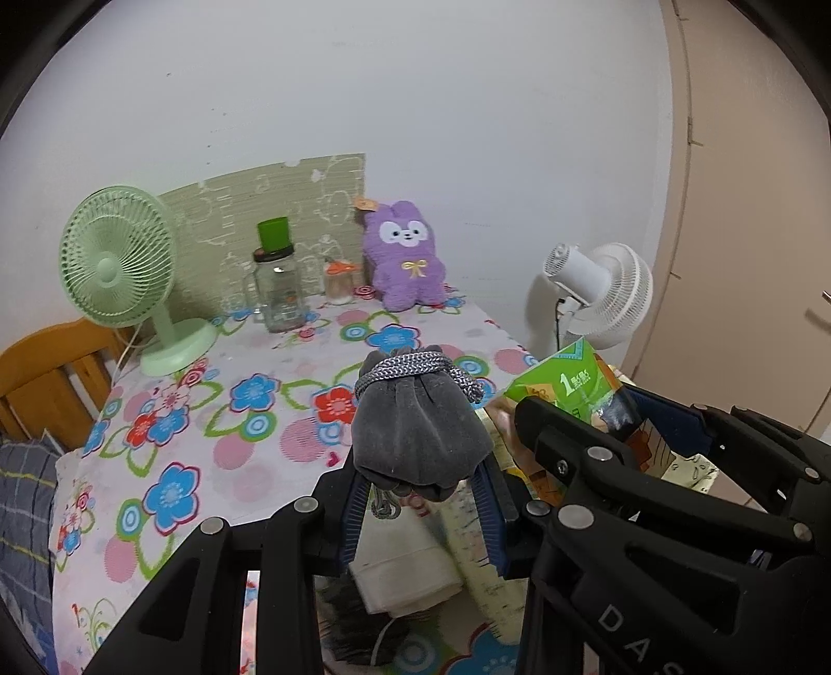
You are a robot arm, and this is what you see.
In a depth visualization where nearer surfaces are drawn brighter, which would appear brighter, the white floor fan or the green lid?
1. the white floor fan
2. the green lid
2.
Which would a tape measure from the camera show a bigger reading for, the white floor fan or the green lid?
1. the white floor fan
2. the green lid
1.
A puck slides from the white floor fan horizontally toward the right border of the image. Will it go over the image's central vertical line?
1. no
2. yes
1.
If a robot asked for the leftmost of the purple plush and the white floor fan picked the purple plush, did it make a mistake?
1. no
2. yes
1.
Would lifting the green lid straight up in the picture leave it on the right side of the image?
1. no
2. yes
1.
